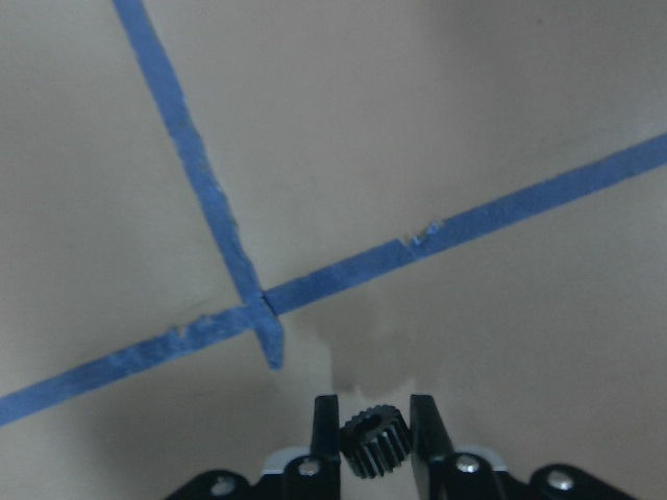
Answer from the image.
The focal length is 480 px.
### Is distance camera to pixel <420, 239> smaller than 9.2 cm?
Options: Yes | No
No

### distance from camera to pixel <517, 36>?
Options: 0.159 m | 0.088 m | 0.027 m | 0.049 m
0.159 m

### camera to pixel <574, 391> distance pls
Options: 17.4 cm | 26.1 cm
17.4 cm

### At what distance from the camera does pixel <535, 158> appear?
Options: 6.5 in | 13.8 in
6.5 in

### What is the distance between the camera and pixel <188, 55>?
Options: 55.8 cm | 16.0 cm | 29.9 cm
16.0 cm

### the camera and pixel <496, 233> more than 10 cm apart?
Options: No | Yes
Yes

